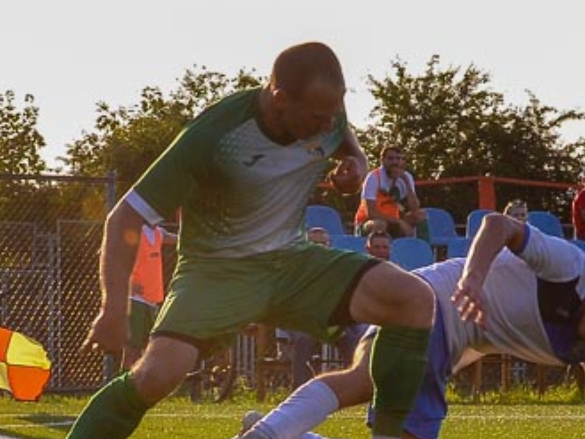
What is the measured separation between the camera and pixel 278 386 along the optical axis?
17867 mm

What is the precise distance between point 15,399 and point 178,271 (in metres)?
8.89

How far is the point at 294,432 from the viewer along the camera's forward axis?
232 inches

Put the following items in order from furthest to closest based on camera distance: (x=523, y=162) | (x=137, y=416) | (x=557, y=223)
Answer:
(x=523, y=162)
(x=557, y=223)
(x=137, y=416)

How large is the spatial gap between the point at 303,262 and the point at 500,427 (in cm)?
575

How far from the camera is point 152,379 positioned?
5648mm

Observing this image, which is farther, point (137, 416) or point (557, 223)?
point (557, 223)

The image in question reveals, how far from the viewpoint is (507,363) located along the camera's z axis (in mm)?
16684

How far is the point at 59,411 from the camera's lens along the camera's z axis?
1288 centimetres

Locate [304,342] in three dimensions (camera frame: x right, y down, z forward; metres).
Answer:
(0.10, 1.03, 14.91)

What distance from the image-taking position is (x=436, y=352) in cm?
688

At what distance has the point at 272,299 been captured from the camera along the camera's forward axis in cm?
587

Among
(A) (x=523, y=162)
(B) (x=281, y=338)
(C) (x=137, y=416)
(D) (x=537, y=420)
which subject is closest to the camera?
(C) (x=137, y=416)

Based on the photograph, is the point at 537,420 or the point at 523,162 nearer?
the point at 537,420

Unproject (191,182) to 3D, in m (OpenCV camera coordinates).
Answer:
(-0.32, -0.12, 5.57)

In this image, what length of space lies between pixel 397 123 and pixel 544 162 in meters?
3.80

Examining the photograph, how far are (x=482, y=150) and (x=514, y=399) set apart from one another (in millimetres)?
26629

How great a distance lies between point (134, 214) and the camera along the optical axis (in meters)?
5.48

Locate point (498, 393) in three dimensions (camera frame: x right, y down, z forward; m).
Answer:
(1.96, 1.66, 16.91)

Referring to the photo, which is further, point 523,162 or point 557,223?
point 523,162

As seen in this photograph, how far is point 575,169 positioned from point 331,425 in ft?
106

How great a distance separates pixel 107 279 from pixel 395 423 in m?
1.27

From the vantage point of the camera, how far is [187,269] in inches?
231
